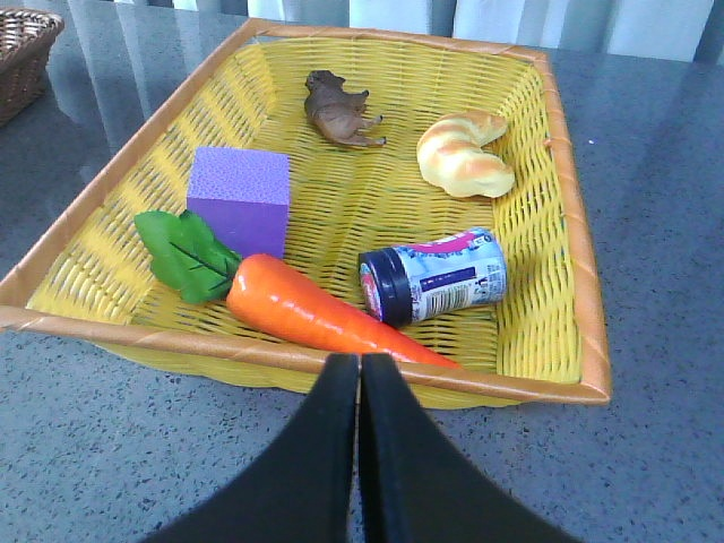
Reading the photo as a north-up map, which of the purple cube located at 238,192 or the carrot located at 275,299 would you reach first when walking in from its northern edge?
The purple cube

Hooking the purple cube located at 238,192 and towing it leftward across the picture would take it which way, toward the centre or away from the centre?
Away from the centre

